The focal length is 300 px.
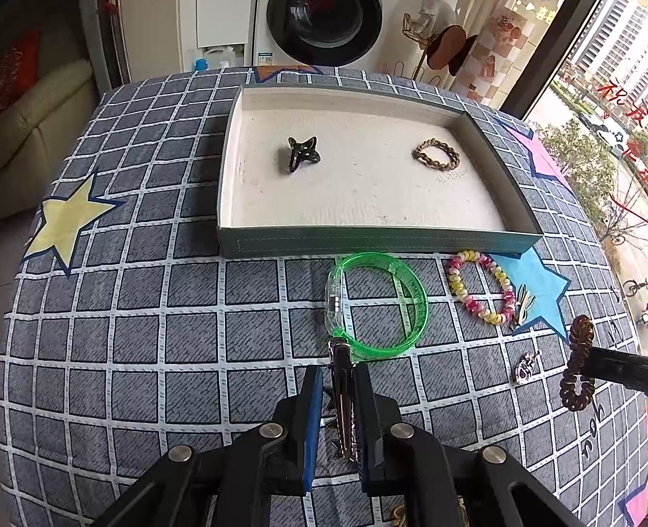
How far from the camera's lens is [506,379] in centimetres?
19.0

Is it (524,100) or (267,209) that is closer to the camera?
(267,209)

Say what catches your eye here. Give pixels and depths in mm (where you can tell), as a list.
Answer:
- washing machine (325, 16)
- silver hair clip (342, 401): 115 mm
- flat green tray (374, 245): 216 mm
- worktop (143, 334): 172 mm
- green plastic bangle (378, 302)
- tan braided ring (437, 154)

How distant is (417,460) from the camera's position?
5.6 cm

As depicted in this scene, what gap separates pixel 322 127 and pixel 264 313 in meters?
0.214

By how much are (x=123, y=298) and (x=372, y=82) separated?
42.5cm

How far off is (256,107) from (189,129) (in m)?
0.079

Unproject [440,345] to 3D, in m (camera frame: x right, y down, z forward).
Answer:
(0.085, 0.058, 0.197)

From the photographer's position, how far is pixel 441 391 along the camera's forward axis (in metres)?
0.180

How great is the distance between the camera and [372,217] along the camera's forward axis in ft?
0.797

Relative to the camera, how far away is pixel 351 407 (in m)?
0.113

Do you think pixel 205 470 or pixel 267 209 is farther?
pixel 267 209

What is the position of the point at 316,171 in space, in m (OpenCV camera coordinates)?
(-0.007, -0.084, 0.262)

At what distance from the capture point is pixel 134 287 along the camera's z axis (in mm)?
187

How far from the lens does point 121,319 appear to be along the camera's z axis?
0.173 m

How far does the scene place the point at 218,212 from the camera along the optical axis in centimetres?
18.5

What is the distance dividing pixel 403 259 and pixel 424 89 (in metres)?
0.351
